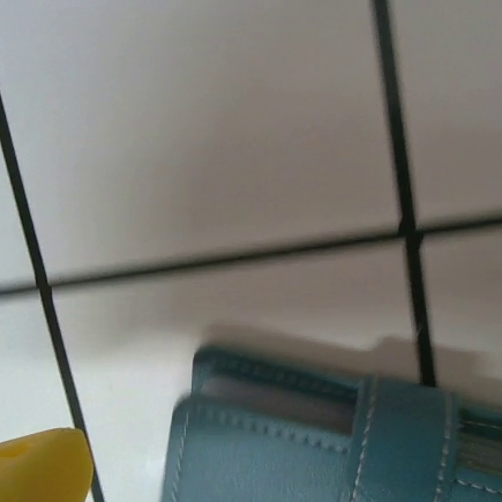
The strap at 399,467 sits 2.0 centimetres from the gripper's fingertips.
